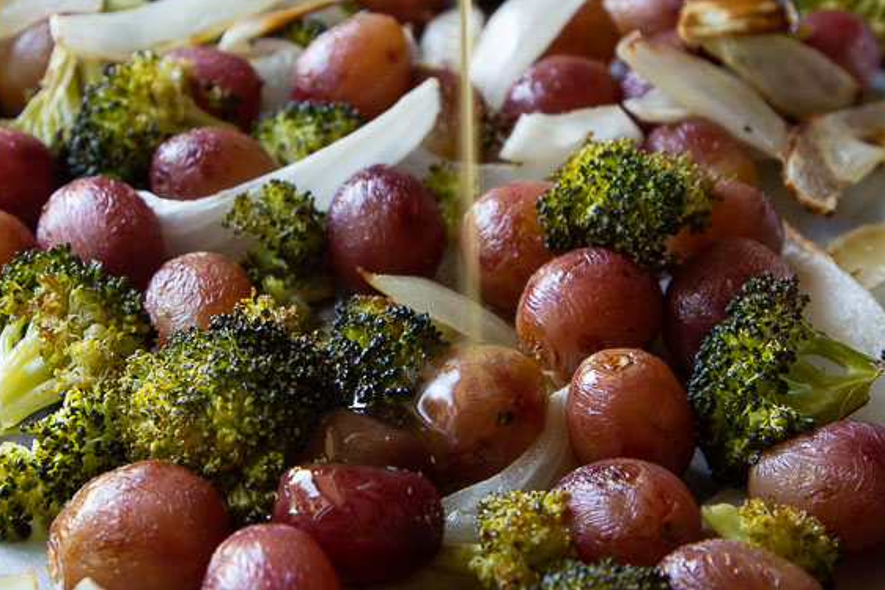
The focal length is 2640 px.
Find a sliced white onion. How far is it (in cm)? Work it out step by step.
Position in the image: (307, 170)
Edges: (162, 236), (436, 110)
Size in the image = √((436 - 162)² + (236 - 110)²) = 302 px
Real size ≈ 5.8 cm
Depth = focal length × real size / size in the image = 2640 × 5.8 / 302 = 50.7 cm
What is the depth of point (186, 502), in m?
0.428
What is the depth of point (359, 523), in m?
0.423
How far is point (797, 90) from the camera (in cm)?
55.7
